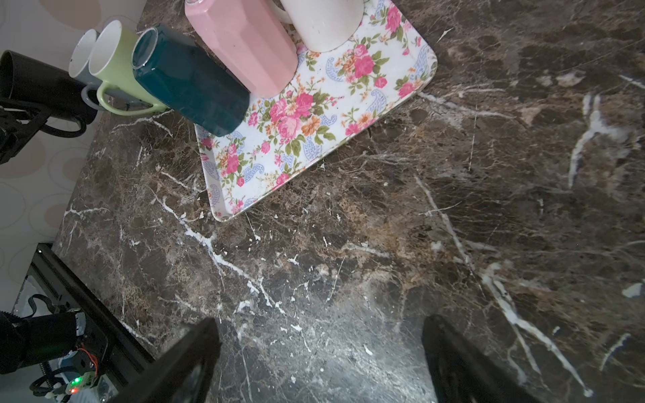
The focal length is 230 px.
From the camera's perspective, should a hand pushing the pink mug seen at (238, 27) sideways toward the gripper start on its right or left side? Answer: left
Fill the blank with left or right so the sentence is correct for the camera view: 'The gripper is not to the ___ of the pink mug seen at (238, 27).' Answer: left
